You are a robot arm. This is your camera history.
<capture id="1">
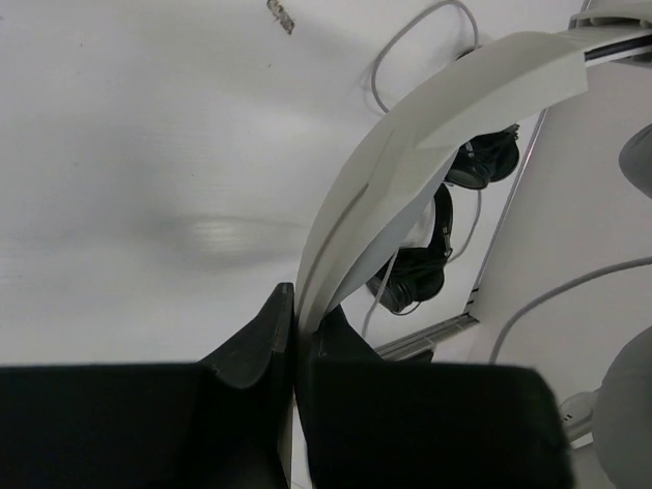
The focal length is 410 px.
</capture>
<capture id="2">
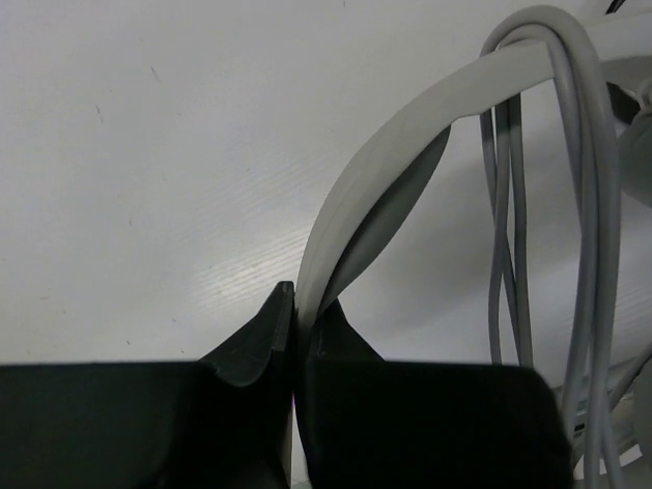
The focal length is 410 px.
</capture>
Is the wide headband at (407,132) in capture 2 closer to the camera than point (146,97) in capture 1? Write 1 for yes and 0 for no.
1
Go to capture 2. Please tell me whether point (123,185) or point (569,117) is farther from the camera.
point (123,185)
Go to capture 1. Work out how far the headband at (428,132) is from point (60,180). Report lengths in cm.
about 25.0 centimetres
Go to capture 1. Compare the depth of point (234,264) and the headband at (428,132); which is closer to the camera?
the headband at (428,132)
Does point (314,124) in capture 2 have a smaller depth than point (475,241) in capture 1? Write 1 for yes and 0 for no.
1
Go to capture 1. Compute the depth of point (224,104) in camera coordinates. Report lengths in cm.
about 30.5 centimetres
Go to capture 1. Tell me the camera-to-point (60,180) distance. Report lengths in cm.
about 25.2 centimetres
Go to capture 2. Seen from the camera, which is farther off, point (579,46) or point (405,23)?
point (405,23)
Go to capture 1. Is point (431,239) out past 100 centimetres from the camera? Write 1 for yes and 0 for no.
0
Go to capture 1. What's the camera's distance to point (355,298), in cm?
about 52.9 centimetres
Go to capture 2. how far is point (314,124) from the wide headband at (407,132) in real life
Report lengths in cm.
about 24.9 centimetres
